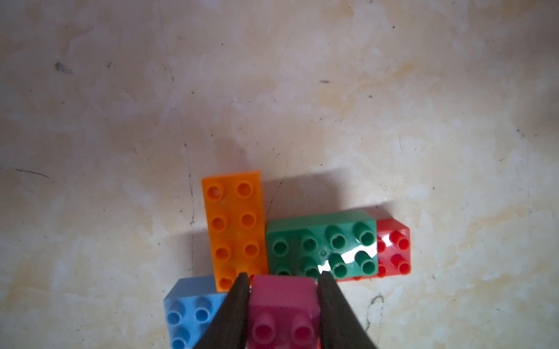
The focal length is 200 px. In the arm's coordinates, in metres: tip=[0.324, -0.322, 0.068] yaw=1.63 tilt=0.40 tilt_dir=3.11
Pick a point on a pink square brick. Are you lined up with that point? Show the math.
Pink square brick: pixel (283, 305)
Going straight down, the gripper lands at: (281, 283)
Error right in the image ~ 0.000 m
Error up in the image ~ 0.004 m
Image right, in the arm's axes = (cos(yaw), sin(yaw)) = (cos(1.63), sin(1.63)) = (-0.059, 0.998)
Image up, in the arm's axes = (-sin(yaw), cos(yaw)) = (-0.998, -0.059)
Move = error right * image right + error up * image up = 0.000 * (-0.059, 0.998) + 0.004 * (-0.998, -0.059) = (-0.004, 0.000) m
Goal = tip + move = (0.324, -0.322) + (-0.004, 0.000) = (0.320, -0.322) m
Distance to move = sqrt((-0.004)**2 + 0.000**2) = 0.004 m
Lined up (within 0.02 m)? 0.004 < 0.02, so yes
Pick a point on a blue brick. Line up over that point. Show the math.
Blue brick: pixel (187, 313)
Going straight down, the gripper lands at: (281, 283)
Error right in the image ~ -0.055 m
Error up in the image ~ -0.029 m
Image right, in the arm's axes = (cos(yaw), sin(yaw)) = (cos(1.63), sin(1.63)) = (-0.059, 0.998)
Image up, in the arm's axes = (-sin(yaw), cos(yaw)) = (-0.998, -0.059)
Move = error right * image right + error up * image up = -0.055 * (-0.059, 0.998) + (-0.029) * (-0.998, -0.059) = (0.032, -0.053) m
Goal = tip + move = (0.324, -0.322) + (0.032, -0.053) = (0.356, -0.375) m
Distance to move = sqrt(0.032**2 + (-0.053)**2) = 0.062 m
Lined up before moving (within 0.02 m)? 0.062 >= 0.02, so no
